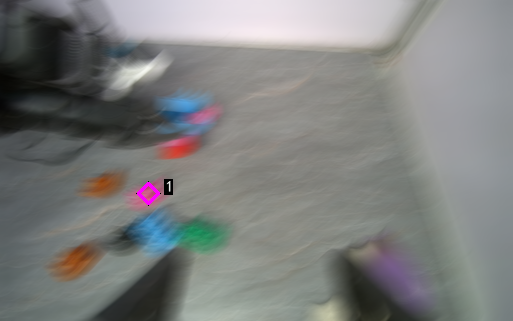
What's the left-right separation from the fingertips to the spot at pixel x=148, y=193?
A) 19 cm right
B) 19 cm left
B
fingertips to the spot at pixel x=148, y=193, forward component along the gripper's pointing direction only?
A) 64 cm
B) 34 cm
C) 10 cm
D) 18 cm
D
